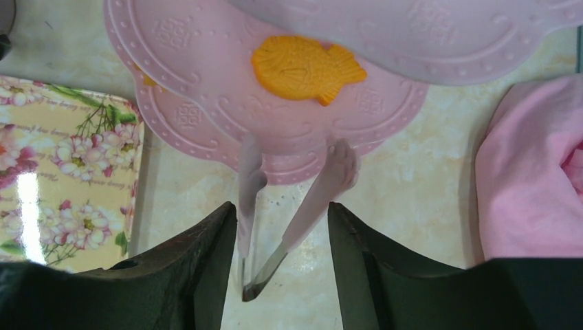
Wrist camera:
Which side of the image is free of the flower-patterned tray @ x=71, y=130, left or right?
right
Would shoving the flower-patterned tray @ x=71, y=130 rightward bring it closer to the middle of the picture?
yes
